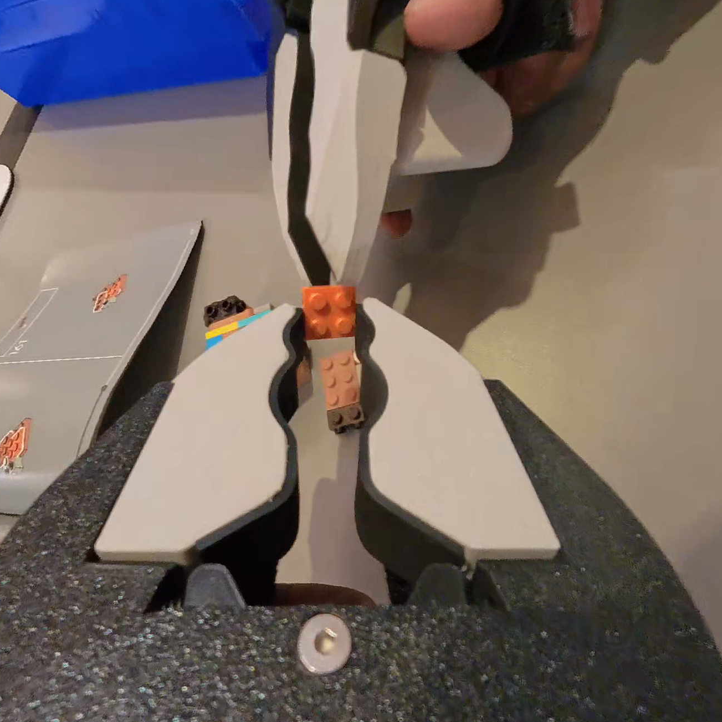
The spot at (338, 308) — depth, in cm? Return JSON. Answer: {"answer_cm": 13.4}
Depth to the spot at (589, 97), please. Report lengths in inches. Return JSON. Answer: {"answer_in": 7.8}
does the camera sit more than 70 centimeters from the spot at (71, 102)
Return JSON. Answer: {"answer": false}
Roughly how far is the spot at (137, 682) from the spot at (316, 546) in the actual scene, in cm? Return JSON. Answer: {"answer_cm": 13.9}
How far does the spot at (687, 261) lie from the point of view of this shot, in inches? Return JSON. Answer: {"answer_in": 6.6}
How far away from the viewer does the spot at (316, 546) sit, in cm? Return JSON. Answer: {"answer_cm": 18.1}
